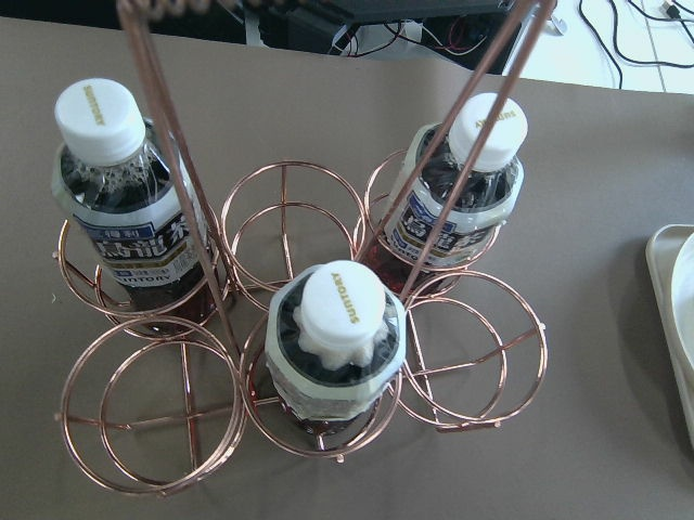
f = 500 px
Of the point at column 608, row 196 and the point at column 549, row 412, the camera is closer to the point at column 549, row 412.
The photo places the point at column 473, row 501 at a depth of 13.2 inches.
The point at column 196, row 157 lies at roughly 17.2 inches from the camera.
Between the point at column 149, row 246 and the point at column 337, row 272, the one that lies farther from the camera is the point at column 149, row 246.
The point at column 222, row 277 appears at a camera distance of 15.4 inches.
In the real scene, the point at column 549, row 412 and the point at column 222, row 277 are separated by 10.2 inches, point to point.
